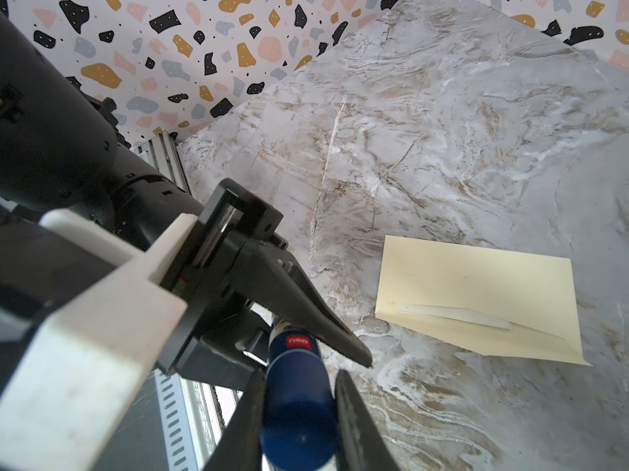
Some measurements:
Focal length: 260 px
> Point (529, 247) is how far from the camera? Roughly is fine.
Approx. 36cm.
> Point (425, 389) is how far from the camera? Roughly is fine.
Approx. 32cm.
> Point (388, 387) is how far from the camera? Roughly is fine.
Approx. 33cm.
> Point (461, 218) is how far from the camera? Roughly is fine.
Approx. 39cm.
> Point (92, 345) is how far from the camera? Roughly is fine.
Approx. 5cm.
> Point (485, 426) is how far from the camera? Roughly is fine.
Approx. 30cm.
